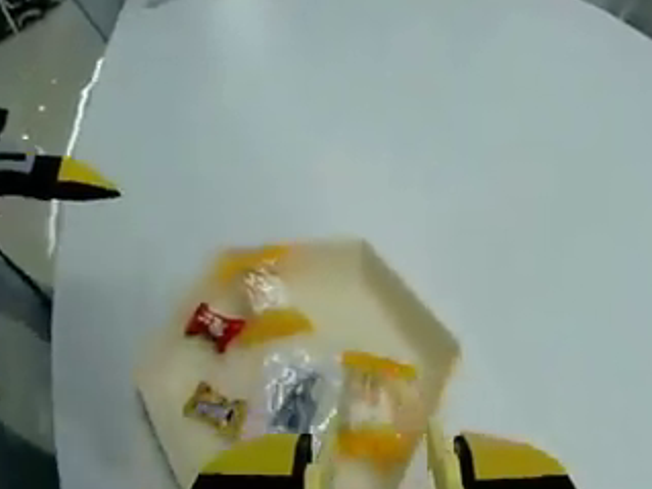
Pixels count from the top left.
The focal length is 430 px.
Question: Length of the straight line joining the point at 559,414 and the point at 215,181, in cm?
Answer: Roughly 38.6cm.

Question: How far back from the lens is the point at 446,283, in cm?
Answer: 34.1cm from the camera.

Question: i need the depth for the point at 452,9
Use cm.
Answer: Depth: 77.5cm.

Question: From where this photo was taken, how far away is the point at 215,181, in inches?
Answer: 17.5in from the camera.

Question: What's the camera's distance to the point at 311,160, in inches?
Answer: About 17.9in.

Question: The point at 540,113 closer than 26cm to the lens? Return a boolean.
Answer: False

